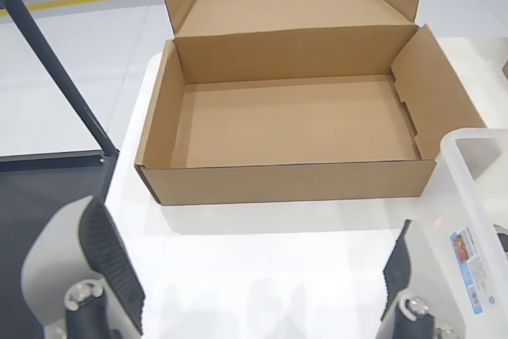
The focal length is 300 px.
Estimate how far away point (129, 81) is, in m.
1.314
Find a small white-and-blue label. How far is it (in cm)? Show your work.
Location: (473, 268)
Edge pixels: (459, 232), (483, 304)
Apparent span = √((483 - 459)² + (304 - 232)²) = 76 px
Actual span ≈ 5.1 cm
Distance = focal length · actual span / apparent span = 300 · 5.1 / 76 = 20.1 cm
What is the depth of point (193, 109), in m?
0.401
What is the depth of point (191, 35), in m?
0.374
